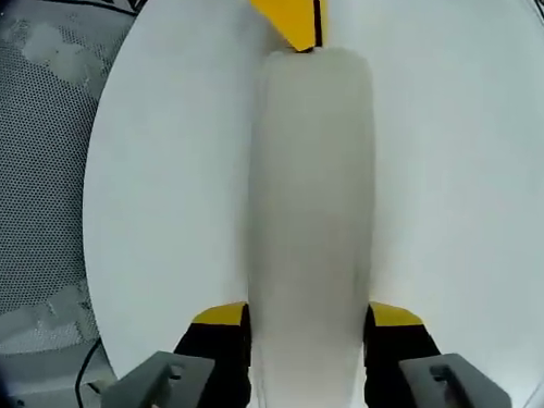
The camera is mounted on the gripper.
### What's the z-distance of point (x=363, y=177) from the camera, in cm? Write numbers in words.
Ten centimetres

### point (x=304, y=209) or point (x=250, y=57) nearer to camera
Point (x=304, y=209)

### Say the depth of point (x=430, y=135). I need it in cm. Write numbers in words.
Eleven centimetres

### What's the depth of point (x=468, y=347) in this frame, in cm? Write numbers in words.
Ten centimetres

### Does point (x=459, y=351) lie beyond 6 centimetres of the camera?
Yes

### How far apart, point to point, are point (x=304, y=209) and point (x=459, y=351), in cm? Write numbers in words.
Sixteen centimetres

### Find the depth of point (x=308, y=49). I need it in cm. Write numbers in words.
Ten centimetres

